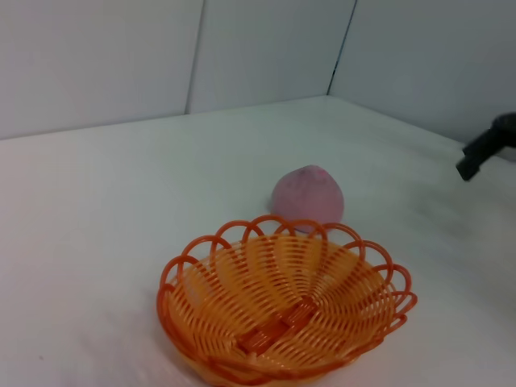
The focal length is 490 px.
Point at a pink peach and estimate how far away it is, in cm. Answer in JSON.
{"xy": [308, 197], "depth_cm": 40.9}
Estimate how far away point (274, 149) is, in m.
0.598
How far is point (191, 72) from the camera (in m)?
0.609
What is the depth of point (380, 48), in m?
0.836
